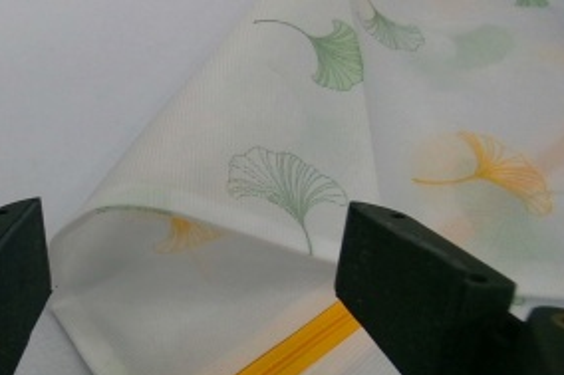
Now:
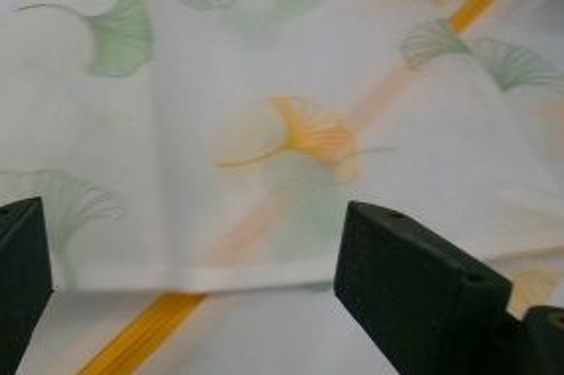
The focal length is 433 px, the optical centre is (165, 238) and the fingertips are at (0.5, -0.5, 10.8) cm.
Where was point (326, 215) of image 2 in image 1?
[520, 240]
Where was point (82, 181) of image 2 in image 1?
[313, 168]
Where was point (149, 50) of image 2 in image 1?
[361, 73]
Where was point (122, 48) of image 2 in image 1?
[340, 67]
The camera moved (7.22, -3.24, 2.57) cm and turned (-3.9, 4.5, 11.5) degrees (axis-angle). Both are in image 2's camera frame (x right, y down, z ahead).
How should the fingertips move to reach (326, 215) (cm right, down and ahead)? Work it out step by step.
Match in image 1: (520, 240)
Lens distortion: small
Without the rotation = (520, 240) rotated by (3.9, -4.5, -11.5) degrees = (460, 147)
Disparity in x = 460 − 326 = 134 px
Pixels from centre = 460 − 165 = 295 px
Depth = (focal length × move right − pixels from centre × move ahead) ÷ disparity = (433 × 7.22 − 295 × 2.57) ÷ 134 = (3126.26 − 758.15) ÷ 134 = 2368.11 ÷ 134 = 17.7 cm
Right of the camera = (x − centre x) × depth ÷ focal length = (326 − 165) × 17.7 ÷ 433 = 6.6 cm
Down from the camera = (y − centre y) × depth ÷ focal length = (215 − 238) × 17.7 ÷ 433 = -0.9 cm
From the fingertips = (right, down, depth) − fingertips = (6.6, -0.9, 17.7) − (0.5, -0.5, 10.8) = (6.1, -0.4, 6.9) cm
If I closed now, would that point be between the fingertips? no
